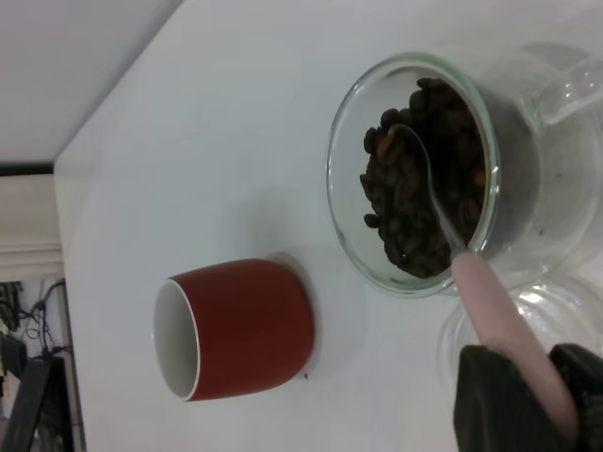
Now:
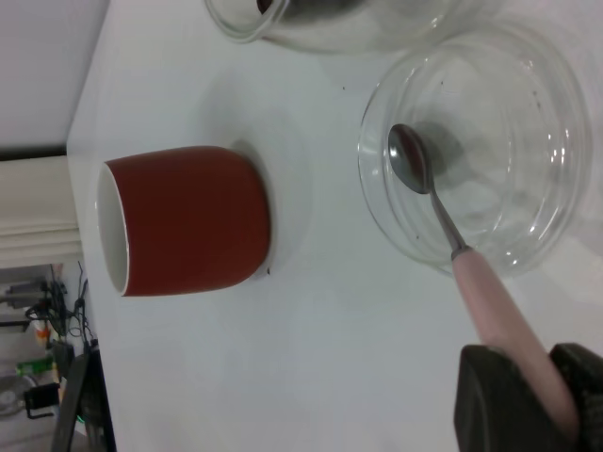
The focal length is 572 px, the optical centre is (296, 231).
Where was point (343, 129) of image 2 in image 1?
hidden
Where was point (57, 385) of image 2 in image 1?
[2, 378]
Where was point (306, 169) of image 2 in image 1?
[360, 302]
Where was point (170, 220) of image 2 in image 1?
[234, 340]
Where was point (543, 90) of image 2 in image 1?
out of view
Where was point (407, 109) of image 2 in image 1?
hidden
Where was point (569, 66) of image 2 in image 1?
out of view
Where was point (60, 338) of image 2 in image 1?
[10, 333]
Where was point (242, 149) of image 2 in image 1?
[286, 261]
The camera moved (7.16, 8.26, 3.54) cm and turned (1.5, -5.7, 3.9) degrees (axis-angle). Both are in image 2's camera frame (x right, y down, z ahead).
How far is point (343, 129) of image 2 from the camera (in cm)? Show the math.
Match in image 1: hidden, so can't triangulate
Depth by eye ≈ 27.5 cm
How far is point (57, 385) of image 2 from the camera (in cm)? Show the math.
Match in image 1: (2, 378)
Lens distortion: small
Corrected for the turn = (2, 378) rotated by (-1.5, 5.7, -3.9) degrees = (79, 404)
Shift in x = 79 - 57 = 22 px
Pixels from centre = 79 - 296 = -217 px
Depth = (focal length × move right - pixels from centre × move ahead) / shift = (572 × 7.16 - (-217) × 3.54) / 22 = (4095.52 - (-768.18)) / 22 = 4863.7 / 22 = 221.1 cm
